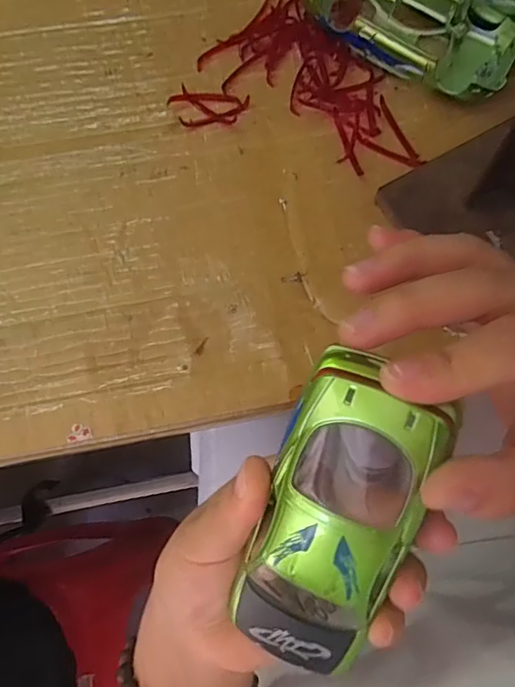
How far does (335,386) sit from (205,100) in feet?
0.788

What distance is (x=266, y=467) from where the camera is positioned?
17.4 centimetres

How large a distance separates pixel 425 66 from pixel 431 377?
0.240m

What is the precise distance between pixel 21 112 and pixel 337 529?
31.0cm

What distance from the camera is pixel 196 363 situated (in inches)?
11.15

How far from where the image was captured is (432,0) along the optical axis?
31.9cm

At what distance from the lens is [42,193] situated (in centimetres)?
31.2

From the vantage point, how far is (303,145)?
1.040 feet

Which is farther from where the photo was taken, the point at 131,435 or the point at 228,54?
the point at 228,54

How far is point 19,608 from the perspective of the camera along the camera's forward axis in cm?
53.4

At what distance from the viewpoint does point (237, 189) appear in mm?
311

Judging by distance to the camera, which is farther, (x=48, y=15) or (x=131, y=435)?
(x=48, y=15)

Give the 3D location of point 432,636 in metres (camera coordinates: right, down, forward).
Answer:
(0.089, 0.149, 0.256)

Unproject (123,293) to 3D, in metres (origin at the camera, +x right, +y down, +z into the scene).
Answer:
(-0.074, -0.028, 0.294)

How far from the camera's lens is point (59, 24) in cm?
34.4

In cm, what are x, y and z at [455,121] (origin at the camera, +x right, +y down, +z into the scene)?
(12.2, -13.6, 31.6)

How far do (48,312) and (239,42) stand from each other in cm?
20.8

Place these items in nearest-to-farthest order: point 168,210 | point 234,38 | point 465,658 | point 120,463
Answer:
point 465,658, point 168,210, point 234,38, point 120,463

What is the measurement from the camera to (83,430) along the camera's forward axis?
275 millimetres

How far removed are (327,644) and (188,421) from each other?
0.430 feet

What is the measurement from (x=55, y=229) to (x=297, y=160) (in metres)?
0.147

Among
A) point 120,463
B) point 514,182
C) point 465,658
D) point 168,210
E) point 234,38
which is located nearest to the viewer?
point 465,658

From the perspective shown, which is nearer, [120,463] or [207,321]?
[207,321]
